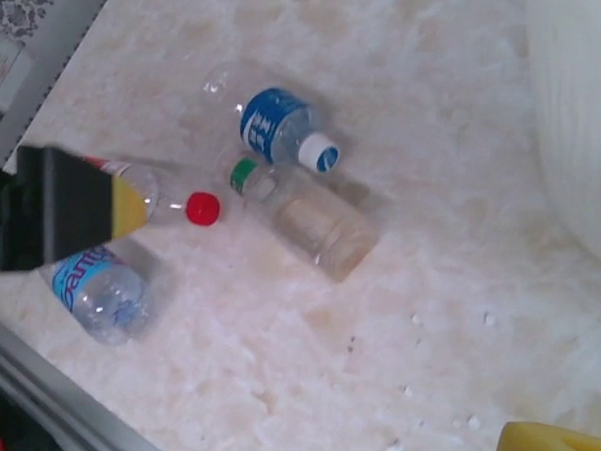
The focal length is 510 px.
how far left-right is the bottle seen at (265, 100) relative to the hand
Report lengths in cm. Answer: Right 2.2 cm.
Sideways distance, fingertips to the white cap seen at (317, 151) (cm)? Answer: Right 6.5 cm.
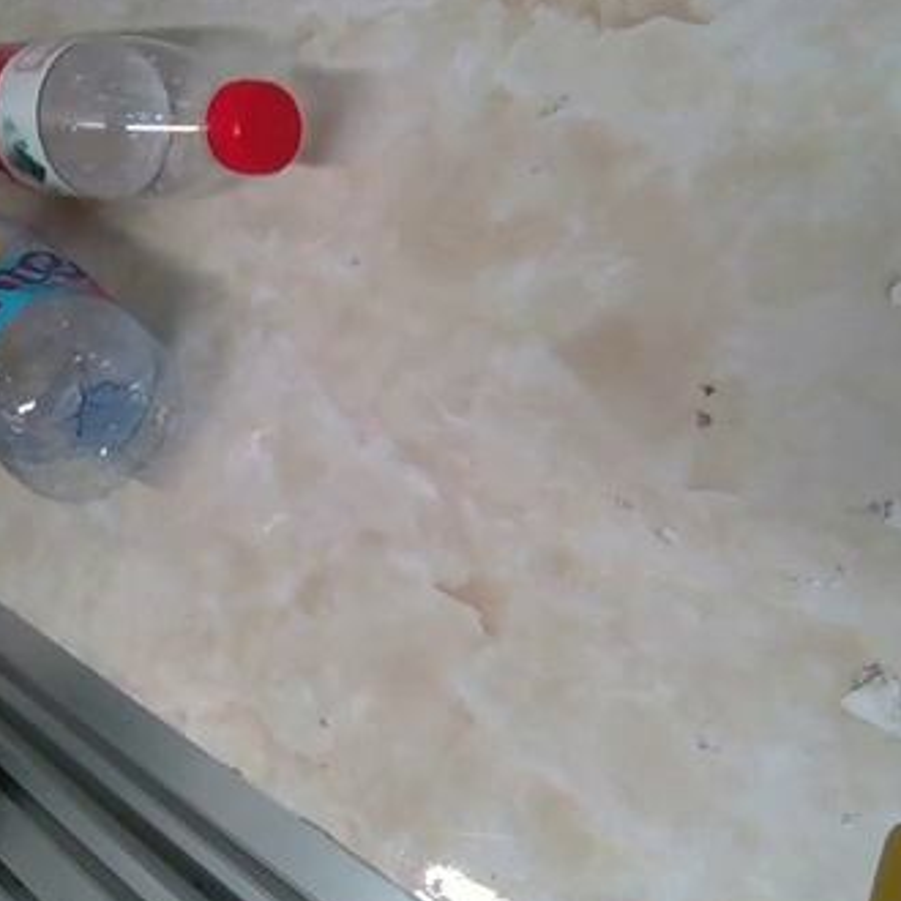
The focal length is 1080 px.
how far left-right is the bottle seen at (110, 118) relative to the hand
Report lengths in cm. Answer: Left 8.7 cm.
